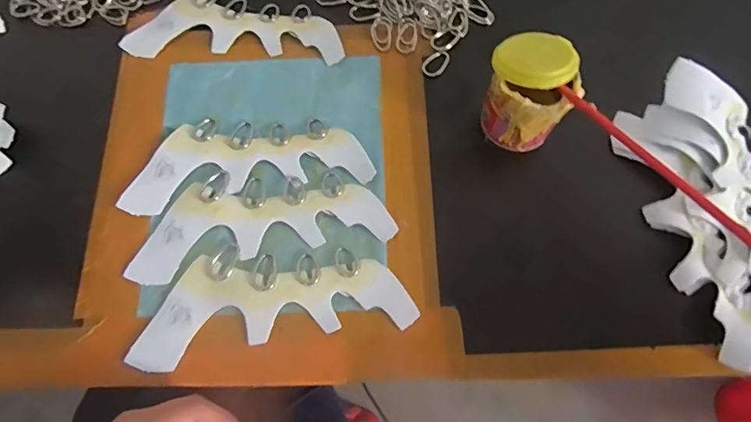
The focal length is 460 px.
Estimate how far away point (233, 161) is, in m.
0.410
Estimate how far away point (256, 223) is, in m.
0.391
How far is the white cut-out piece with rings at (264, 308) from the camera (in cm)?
36.9
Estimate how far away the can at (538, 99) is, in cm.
40.2
